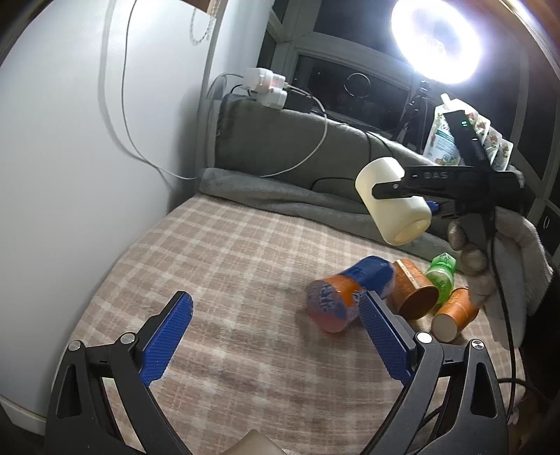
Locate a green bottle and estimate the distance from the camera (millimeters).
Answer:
[441,277], 275 millimeters

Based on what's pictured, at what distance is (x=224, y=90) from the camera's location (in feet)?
1.459

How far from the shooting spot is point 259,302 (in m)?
0.248

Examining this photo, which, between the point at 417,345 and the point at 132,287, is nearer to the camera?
the point at 417,345

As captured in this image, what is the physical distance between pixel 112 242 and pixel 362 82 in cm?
124.1

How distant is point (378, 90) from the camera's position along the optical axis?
87.1 cm

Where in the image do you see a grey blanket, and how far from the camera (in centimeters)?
(280, 151), 41.3 centimeters

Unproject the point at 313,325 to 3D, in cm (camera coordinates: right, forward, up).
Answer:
(4.5, 23.6, -11.0)

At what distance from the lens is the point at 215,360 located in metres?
0.177

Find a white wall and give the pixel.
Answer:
[88,140]

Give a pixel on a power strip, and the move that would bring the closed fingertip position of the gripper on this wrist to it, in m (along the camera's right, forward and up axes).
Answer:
[266, 84], offset (-0.018, 0.203, 0.312)

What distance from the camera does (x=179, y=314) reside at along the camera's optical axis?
93mm

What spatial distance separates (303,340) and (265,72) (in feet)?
1.419

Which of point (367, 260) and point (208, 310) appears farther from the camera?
point (367, 260)

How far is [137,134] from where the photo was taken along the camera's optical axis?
0.836ft

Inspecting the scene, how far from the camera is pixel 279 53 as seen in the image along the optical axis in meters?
0.802

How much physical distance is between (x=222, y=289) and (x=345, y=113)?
1.138 m

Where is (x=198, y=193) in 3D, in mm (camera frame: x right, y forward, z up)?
(-161, 426, 83)

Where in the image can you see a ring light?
[438, 39]

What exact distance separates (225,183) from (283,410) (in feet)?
1.241

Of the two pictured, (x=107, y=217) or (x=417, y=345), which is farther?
(x=107, y=217)

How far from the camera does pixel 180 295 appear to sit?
0.328 feet

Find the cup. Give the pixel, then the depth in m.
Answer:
(392, 203), 0.215 m
